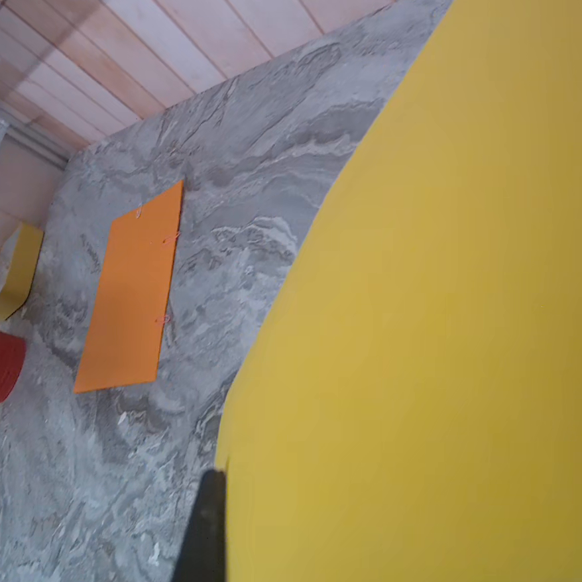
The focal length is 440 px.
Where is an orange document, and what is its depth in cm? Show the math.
Position in the image: (129, 315)
Opposite edges: (114, 386), (157, 197)
Size in the image = √((157 − 114)² + (386 − 197)²) = 194 px
Physical size ≈ 21.5 cm
Depth = focal length × physical size ÷ size in the image = 440 × 21.5 ÷ 194 = 48.8 cm
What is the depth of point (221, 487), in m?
0.09
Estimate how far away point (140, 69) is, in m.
0.61
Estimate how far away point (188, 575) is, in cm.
6.6
